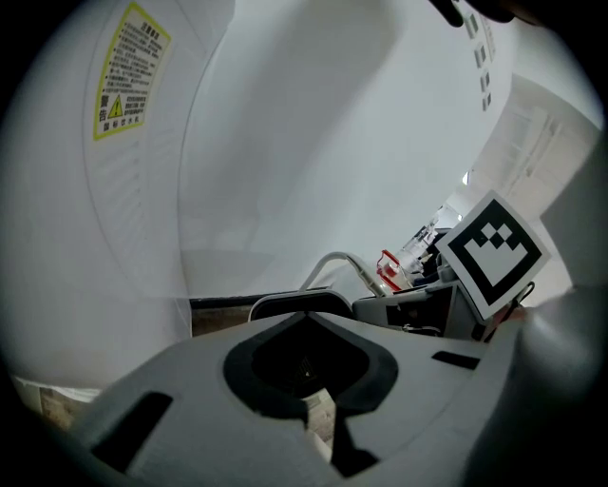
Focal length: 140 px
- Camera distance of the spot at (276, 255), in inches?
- 18.0 inches
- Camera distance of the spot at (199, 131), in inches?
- 6.2 inches
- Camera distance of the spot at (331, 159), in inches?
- 11.2 inches
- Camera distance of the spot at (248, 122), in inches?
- 7.1 inches
